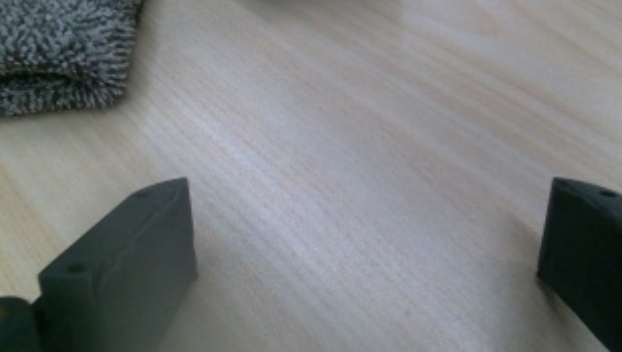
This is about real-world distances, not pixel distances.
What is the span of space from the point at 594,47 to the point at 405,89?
63mm

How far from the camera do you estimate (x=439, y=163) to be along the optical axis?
0.376ft

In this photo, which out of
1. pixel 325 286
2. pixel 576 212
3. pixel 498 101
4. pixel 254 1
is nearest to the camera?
pixel 576 212

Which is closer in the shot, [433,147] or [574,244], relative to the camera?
[574,244]

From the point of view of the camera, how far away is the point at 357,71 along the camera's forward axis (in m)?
0.13

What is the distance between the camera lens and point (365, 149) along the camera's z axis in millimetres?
118

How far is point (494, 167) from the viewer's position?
11.3 centimetres

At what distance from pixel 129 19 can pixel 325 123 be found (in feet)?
0.24

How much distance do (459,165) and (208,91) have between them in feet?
0.24

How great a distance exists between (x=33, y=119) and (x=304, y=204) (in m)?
0.08

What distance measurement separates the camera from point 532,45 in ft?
0.44

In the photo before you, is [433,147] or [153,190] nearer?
[153,190]

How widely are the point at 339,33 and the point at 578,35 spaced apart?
0.249ft

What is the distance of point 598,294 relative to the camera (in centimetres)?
7.2

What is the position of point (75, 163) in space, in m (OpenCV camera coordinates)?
(-0.063, -0.003, 0.119)

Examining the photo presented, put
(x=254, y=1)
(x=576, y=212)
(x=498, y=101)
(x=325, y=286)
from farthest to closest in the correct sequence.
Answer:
(x=254, y=1) → (x=498, y=101) → (x=325, y=286) → (x=576, y=212)

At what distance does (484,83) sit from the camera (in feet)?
0.42

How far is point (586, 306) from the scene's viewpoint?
0.246 feet

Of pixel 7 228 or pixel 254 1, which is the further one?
pixel 254 1

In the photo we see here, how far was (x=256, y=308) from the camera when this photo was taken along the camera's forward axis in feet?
0.32

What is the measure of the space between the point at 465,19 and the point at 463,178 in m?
0.06

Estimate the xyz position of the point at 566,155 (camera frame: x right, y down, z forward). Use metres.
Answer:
(0.069, -0.005, 0.114)

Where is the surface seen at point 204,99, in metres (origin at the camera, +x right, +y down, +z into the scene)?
(-0.031, -0.022, 0.128)
